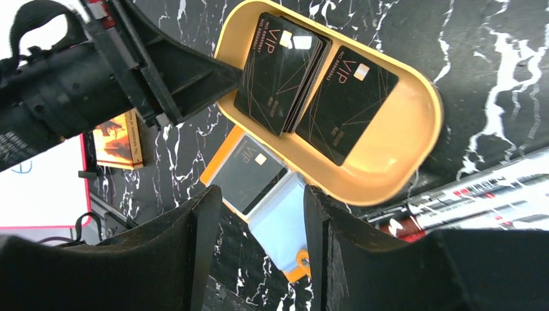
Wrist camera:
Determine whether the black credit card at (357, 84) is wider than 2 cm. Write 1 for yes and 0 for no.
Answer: 1
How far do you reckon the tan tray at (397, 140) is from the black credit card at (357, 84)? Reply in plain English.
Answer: Best guess: 5.3 cm.
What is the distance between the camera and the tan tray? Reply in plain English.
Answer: Close to 21.0 cm.
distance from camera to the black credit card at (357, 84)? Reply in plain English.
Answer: Depth: 21.9 cm.
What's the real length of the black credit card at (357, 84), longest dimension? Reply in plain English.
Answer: I make the black credit card at (357, 84) about 8.4 cm.
